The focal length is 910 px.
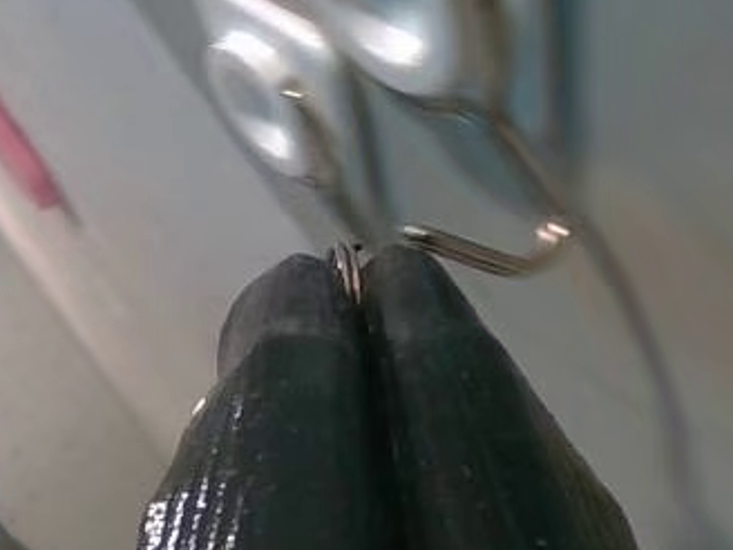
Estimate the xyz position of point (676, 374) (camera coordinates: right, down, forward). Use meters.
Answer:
(0.046, 0.015, 0.142)

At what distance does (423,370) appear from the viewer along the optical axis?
74 mm

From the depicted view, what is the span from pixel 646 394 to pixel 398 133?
6.1cm

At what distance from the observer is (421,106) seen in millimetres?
147

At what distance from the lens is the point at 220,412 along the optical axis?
6.9 cm

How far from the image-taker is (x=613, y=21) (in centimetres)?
10.8

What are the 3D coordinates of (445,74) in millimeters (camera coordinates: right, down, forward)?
(10, -25, 113)

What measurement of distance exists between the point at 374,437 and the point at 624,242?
71 millimetres

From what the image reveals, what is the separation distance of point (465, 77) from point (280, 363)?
0.055 m

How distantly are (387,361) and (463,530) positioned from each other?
1.8 cm

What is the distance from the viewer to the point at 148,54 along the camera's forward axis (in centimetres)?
24.5

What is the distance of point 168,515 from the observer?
63 mm

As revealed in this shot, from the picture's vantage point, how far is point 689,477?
0.532ft

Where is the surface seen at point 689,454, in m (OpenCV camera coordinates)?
(0.053, 0.030, 0.156)

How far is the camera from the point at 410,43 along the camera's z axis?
117 millimetres

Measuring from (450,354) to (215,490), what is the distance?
23mm

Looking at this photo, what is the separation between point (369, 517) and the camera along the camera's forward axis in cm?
6.4
